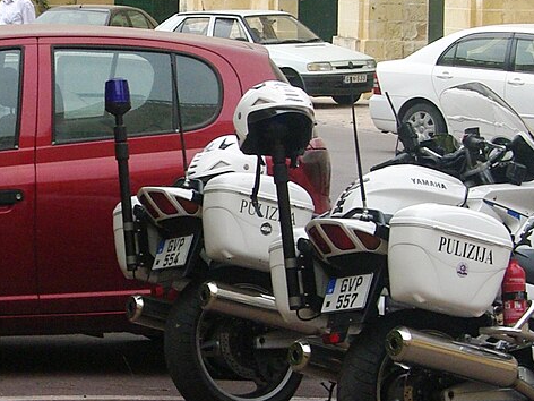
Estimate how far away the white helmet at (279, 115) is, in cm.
638.3
